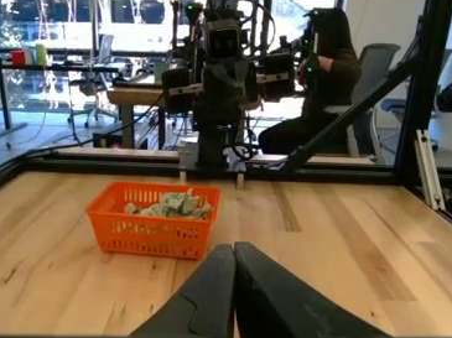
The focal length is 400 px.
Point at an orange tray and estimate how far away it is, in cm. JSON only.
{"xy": [129, 234], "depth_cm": 46.8}
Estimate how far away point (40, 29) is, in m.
4.110
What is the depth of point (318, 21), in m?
2.263
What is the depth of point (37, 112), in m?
4.353
